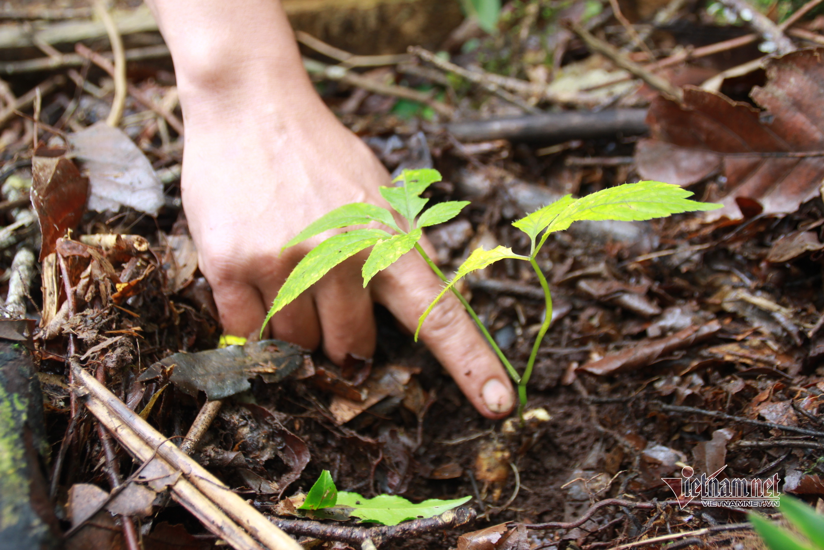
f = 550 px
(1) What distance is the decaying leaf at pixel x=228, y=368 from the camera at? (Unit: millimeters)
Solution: 249 mm.
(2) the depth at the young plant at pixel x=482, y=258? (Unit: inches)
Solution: 7.5 in.
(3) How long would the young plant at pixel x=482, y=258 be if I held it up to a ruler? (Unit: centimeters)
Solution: 15.9 cm.
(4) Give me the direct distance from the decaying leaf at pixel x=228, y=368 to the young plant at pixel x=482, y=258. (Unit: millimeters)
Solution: 132 mm.
